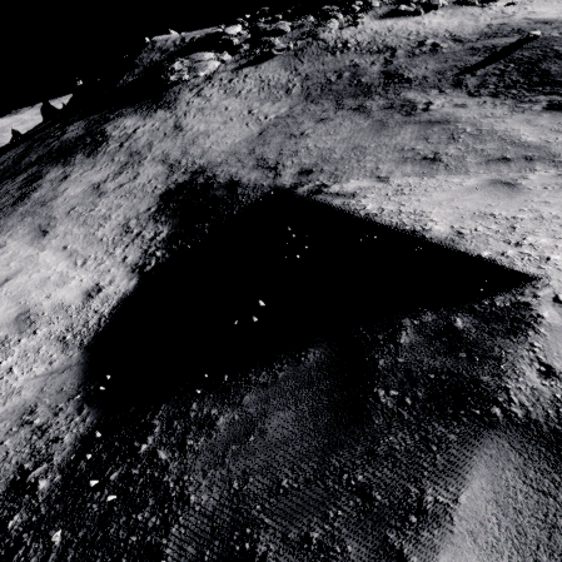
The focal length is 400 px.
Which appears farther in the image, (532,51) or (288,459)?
(532,51)

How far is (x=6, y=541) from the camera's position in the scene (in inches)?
122

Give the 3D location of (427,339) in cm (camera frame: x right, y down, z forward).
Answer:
(110, 45, 286)

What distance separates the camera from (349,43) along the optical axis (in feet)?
62.1

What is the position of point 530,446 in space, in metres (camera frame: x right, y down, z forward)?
(1.22, 0.81, 1.78)

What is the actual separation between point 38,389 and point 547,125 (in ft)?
30.8

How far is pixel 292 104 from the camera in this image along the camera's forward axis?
601 inches

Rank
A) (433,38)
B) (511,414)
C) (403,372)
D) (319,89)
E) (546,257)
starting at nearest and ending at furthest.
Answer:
(511,414)
(403,372)
(546,257)
(319,89)
(433,38)

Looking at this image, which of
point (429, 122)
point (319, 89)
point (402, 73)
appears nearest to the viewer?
point (429, 122)

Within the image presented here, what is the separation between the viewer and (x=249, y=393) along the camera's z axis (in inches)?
134

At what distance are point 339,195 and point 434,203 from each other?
193 centimetres

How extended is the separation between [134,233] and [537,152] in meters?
8.30

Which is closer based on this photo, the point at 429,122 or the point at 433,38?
the point at 429,122

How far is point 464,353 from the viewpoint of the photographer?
2528 millimetres

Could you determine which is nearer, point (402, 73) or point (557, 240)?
point (557, 240)

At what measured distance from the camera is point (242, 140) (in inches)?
525

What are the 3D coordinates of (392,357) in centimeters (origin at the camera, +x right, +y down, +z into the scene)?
(84, 58, 287)

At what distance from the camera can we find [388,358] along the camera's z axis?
2883 mm

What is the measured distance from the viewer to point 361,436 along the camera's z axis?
233 centimetres

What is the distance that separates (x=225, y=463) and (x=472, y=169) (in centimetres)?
620

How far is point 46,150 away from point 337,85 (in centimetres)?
1273

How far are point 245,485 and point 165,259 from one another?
22.4 ft

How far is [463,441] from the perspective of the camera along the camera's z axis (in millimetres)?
1943
